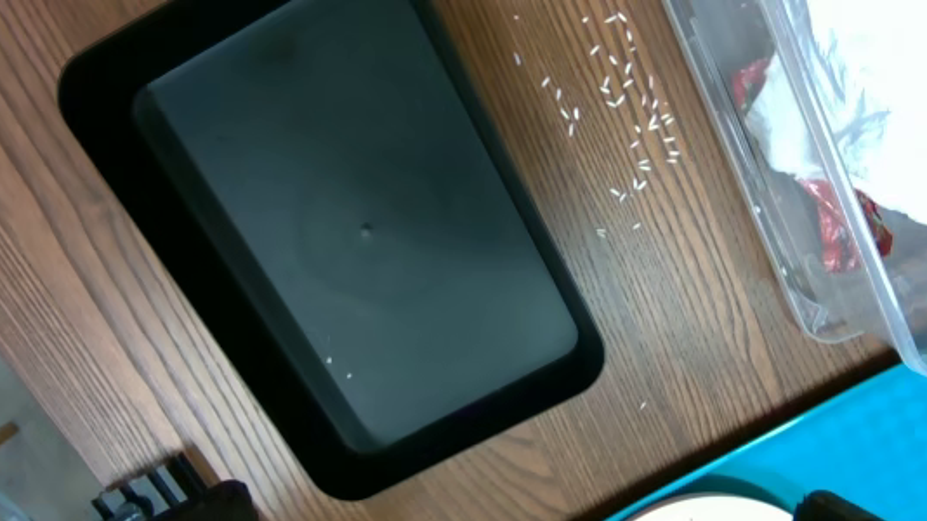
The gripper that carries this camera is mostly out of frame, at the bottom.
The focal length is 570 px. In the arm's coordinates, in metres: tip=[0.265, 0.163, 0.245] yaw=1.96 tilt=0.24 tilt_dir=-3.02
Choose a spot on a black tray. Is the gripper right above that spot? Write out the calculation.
Black tray: at (412, 341)
Going straight down, the gripper lands at: (499, 278)
Error right in the image ≈ -0.053 m
Error up in the image ≈ -0.039 m
Image right, in the arm's axes = (cos(yaw), sin(yaw)) = (cos(1.96), sin(1.96)) = (-0.379, 0.925)
Image up, in the arm's axes = (-sin(yaw), cos(yaw)) = (-0.925, -0.379)
Move = error right × image right + error up × image up = -0.053 × (-0.379, 0.925) + (-0.039) × (-0.925, -0.379) = (0.056, -0.034) m
Target = tip + move = (0.265, 0.163) + (0.056, -0.034) = (0.321, 0.129) m
Distance to move = √(0.056² + (-0.034)²) = 0.066 m
Lined up (within 0.02 m)? 0.066 ≥ 0.02, so no
